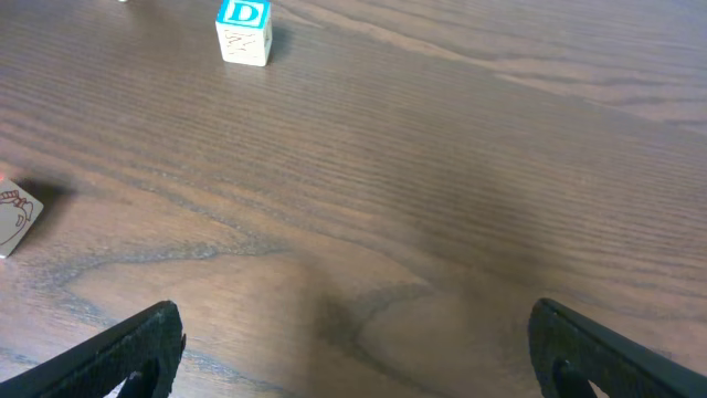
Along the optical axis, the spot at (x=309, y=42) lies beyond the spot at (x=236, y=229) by 7.6cm.
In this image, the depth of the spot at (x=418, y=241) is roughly 20.3cm.
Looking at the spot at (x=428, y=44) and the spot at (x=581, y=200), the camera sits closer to the spot at (x=581, y=200).
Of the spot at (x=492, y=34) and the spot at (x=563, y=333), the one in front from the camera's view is the spot at (x=563, y=333).
